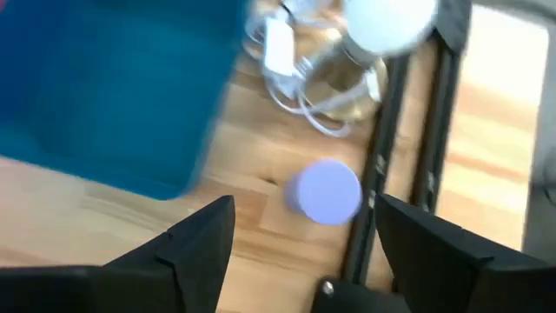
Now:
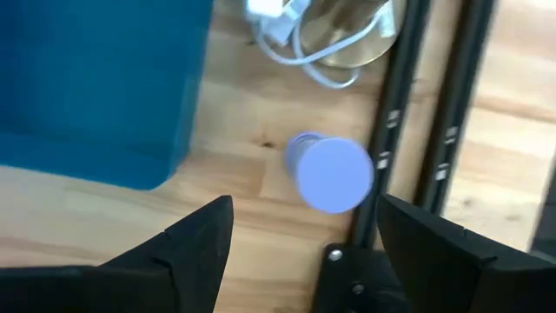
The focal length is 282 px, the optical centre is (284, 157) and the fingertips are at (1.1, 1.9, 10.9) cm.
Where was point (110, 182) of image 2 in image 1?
[131, 188]
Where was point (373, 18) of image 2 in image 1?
[363, 85]
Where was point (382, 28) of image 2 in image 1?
[370, 93]
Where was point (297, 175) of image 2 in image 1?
[298, 194]
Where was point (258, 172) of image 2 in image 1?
[259, 205]
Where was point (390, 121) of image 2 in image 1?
[378, 165]
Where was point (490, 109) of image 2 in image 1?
[461, 165]
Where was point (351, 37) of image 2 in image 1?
[346, 96]
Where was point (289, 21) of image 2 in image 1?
[297, 80]
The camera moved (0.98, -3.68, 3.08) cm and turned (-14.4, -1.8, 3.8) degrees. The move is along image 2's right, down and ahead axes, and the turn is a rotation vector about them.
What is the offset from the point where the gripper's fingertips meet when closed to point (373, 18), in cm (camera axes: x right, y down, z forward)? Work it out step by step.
Match in image 1: (363, 85)
Lens distortion: small
Corrected for the turn = (363, 85) rotated by (14.4, 1.8, -3.8) degrees = (374, -5)
Parallax in y = -5 − 18 = -23 px
Pixels from centre = -5 − 157 = -162 px
Depth = (focal length × move down − pixels from centre × move ahead) ÷ parallax = (282 × (-3.68) − (-162) × 3.08) ÷ (-23) = (-1037.76 − (-498.96)) ÷ (-23) = -538.8 ÷ (-23) = 23.4 cm
Right of the camera = (x − centre x) × depth ÷ focal length = (373 − 284) × 23.4 ÷ 282 = 7.4 cm
Down from the camera = (y − centre y) × depth ÷ focal length = (18 − 157) × 23.4 ÷ 282 = -11.5 cm
From the fingertips = (right, down, depth) − fingertips = (7.4, -11.5, 23.4) − (1.1, 1.9, 10.9) = (6.3, -13.4, 12.5) cm
Between the fingers? no
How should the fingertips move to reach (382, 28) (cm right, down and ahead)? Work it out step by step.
Match in image 1: (370, 93)
Lens distortion: small
Corrected for the turn = (370, 93) rotated by (14.4, 1.8, -3.8) degrees = (381, 4)
Parallax in y = 4 − 28 = -24 px
Pixels from centre = 4 − 157 = -153 px
Depth = (focal length × move down − pixels from centre × move ahead) ÷ parallax = (282 × (-3.68) − (-153) × 3.08) ÷ (-24) = (-1037.76 − (-471.24)) ÷ (-24) = -566.52 ÷ (-24) = 23.6 cm
Right of the camera = (x − centre x) × depth ÷ focal length = (382 − 284) × 23.6 ÷ 282 = 8.2 cm
Down from the camera = (y − centre y) × depth ÷ focal length = (28 − 157) × 23.6 ÷ 282 = -10.8 cm
From the fingertips = (right, down, depth) − fingertips = (8.2, -10.8, 23.6) − (1.1, 1.9, 10.9) = (7.1, -12.7, 12.7) cm
Between the fingers? no
